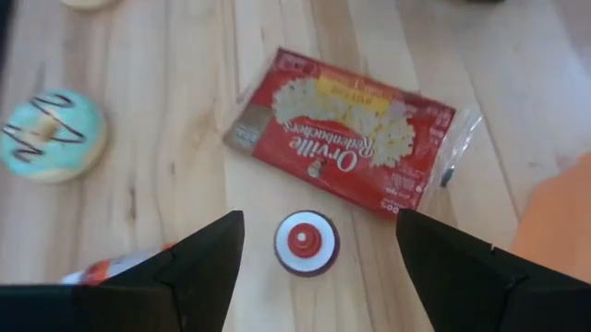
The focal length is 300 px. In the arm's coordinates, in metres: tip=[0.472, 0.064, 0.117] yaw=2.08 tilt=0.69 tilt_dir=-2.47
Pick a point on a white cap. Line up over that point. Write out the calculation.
White cap: at (307, 243)
Spot straight below the gripper: (328, 231)
Gap right in the image: about -0.010 m
Gap up in the image: about -0.006 m
Image right, in the arm's axes = (cos(yaw), sin(yaw)) = (cos(2.08), sin(2.08)) = (-0.487, 0.873)
Image up, in the arm's axes = (-sin(yaw), cos(yaw)) = (-0.873, -0.487)
Move = gap right * image right + gap up * image up = -0.010 * (-0.487, 0.873) + (-0.006) * (-0.873, -0.487) = (0.010, -0.006) m
New position = tip + move = (0.472, 0.064) + (0.010, -0.006) = (0.482, 0.058) m
Distance to move = sqrt(0.010^2 + (-0.006)^2) = 0.012 m
Already lined up (within 0.02 m)? 0.012 < 0.02, so yes
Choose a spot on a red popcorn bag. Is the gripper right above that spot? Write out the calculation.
Red popcorn bag: at (346, 130)
Spot straight below the gripper: (328, 231)
Gap right in the image: about 0.015 m
Gap up in the image: about 0.088 m
Image right, in the arm's axes = (cos(yaw), sin(yaw)) = (cos(2.08), sin(2.08)) = (-0.487, 0.873)
Image up, in the arm's axes = (-sin(yaw), cos(yaw)) = (-0.873, -0.487)
Move = gap right * image right + gap up * image up = 0.015 * (-0.487, 0.873) + 0.088 * (-0.873, -0.487) = (-0.084, -0.030) m
New position = tip + move = (0.472, 0.064) + (-0.084, -0.030) = (0.388, 0.034) m
Distance to move = sqrt((-0.084)^2 + (-0.030)^2) = 0.089 m
Lined up (within 0.02 m)? 0.089 >= 0.02, so no
